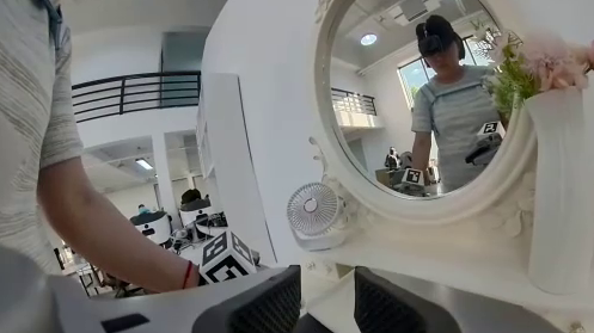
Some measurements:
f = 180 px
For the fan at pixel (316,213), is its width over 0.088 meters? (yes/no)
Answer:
yes
